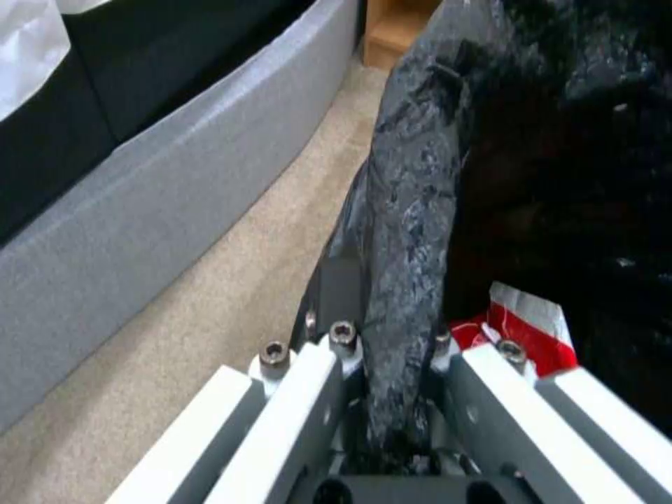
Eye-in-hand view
Which is nearer to us in this shot, the surface at (259, 168) or the surface at (563, 81)? Reply in plain English.
Going with the surface at (563, 81).
Which is nearest the camera out of the surface at (263, 88) and the surface at (143, 222)? Reply in plain English.
The closer one is the surface at (143, 222).
What's the straight distance from the surface at (563, 81) over to the surface at (259, 168)? Reply in plain English.
~55.4 cm
How far is it from the surface at (263, 88) over to the surface at (143, 222)? Reply in plain English.
roughly 25.1 cm
